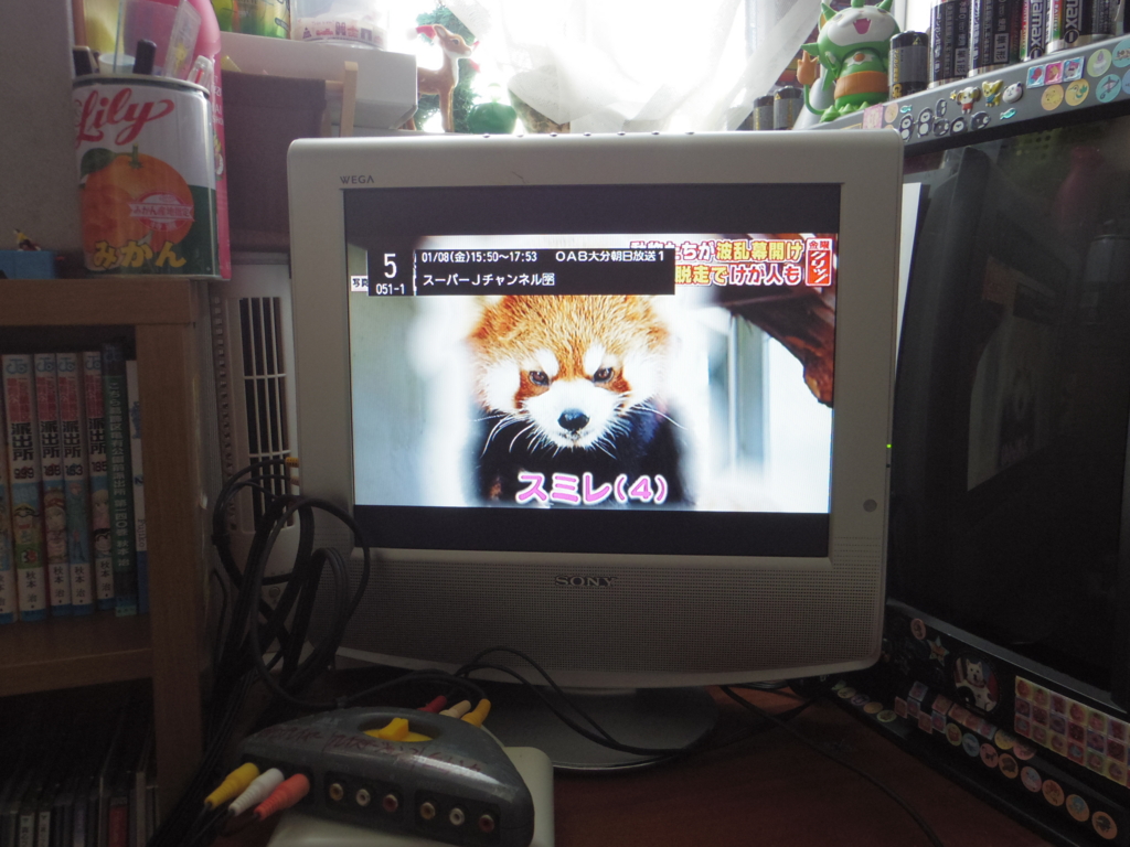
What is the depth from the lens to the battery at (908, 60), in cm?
64.0
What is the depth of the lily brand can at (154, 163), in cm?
53.9
